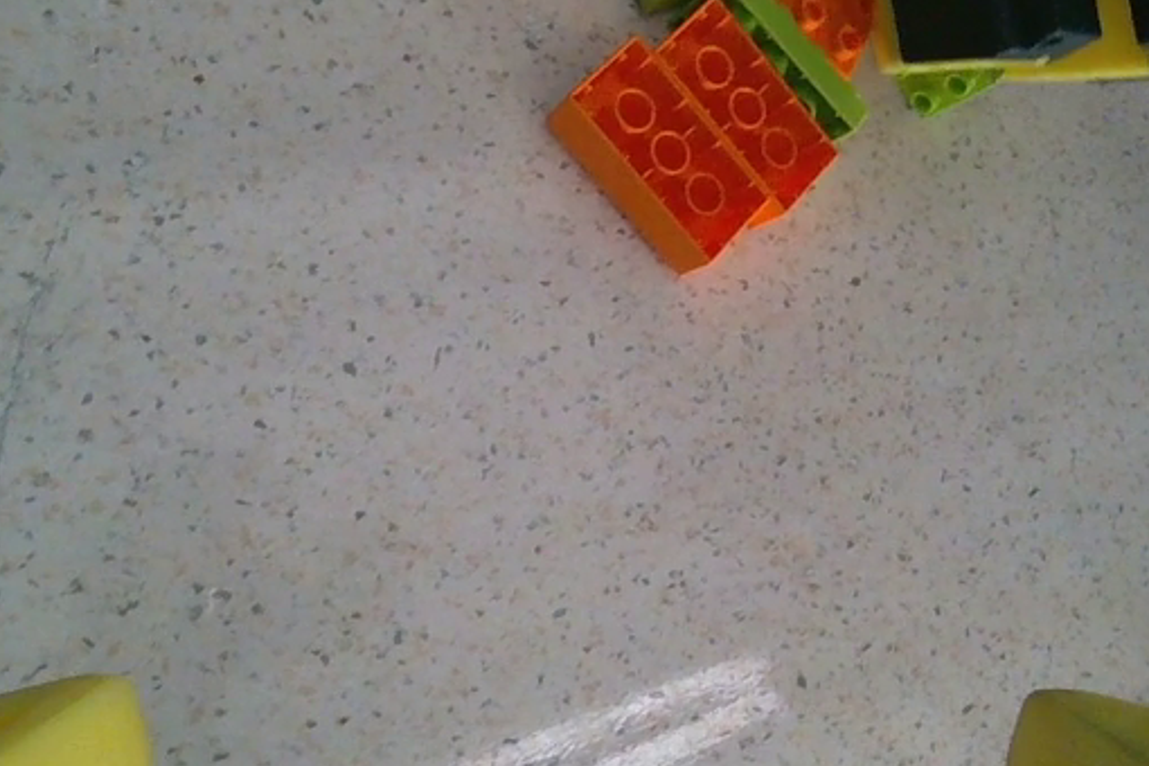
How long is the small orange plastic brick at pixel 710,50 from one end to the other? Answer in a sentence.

I'd guess 6.3 cm.

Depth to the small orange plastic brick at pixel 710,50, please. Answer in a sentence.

The depth is 26.5 cm.

